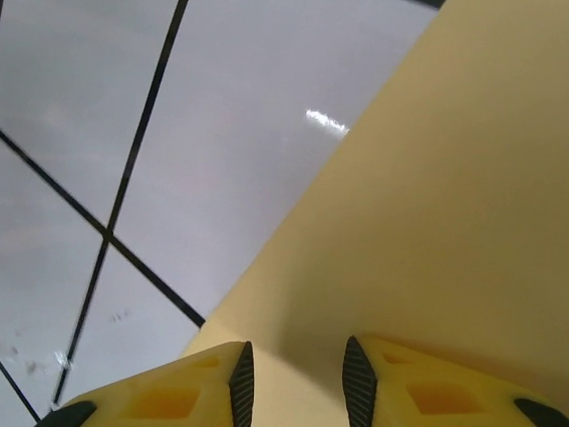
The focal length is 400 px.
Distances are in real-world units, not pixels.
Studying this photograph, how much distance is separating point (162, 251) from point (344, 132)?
6.9 centimetres

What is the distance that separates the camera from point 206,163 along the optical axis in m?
0.112

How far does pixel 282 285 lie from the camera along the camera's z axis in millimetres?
102

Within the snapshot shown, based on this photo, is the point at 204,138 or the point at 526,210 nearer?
the point at 526,210

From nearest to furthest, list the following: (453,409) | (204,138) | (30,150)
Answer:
1. (453,409)
2. (204,138)
3. (30,150)

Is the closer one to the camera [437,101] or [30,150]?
[437,101]

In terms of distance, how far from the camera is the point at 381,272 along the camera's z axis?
0.088m

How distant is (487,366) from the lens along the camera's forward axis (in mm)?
78

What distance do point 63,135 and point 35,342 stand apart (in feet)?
0.296

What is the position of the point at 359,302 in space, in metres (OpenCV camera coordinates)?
(0.017, 0.021, 0.091)

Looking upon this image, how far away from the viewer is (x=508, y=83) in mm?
72

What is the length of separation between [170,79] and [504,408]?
4.42 inches

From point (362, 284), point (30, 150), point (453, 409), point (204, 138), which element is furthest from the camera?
point (30, 150)

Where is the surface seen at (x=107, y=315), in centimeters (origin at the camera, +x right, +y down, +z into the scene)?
(-6.3, 3.6, 14.2)

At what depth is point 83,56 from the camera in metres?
0.137

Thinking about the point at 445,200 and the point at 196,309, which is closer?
the point at 445,200

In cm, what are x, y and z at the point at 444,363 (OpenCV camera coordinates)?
(3.1, 2.9, 7.5)

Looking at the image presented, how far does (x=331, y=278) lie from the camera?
0.310 ft

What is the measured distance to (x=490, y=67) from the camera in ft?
0.241

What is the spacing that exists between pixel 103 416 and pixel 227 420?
2.0 centimetres

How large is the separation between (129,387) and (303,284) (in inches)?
1.77

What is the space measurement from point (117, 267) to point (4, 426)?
0.125 m

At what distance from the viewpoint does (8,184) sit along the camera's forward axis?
0.171 metres
